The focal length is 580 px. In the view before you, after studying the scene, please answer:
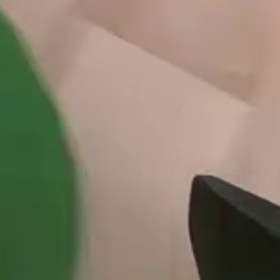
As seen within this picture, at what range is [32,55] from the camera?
13.3cm

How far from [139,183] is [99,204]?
0.40 inches

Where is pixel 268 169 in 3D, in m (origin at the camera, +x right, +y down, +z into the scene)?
(0.028, 0.006, 0.143)

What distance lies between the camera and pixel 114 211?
0.13 metres

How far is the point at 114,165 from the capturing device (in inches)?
5.30

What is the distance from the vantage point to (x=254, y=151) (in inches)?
5.63

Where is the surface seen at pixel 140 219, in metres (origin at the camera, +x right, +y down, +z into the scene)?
(-0.001, 0.018, 0.135)

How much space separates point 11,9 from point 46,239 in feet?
0.19

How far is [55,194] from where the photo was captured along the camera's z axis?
104 mm

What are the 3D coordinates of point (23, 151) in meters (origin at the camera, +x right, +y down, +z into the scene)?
(-0.021, 0.002, 0.103)

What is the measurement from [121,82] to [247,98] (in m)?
0.03

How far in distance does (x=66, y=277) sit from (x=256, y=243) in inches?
1.33

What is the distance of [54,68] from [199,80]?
3.4 cm

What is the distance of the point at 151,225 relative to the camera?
135mm

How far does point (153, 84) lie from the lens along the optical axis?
0.456 feet

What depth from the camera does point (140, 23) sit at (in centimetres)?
14.0

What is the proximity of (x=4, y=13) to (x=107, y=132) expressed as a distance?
0.04 meters

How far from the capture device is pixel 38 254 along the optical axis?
10.2 cm
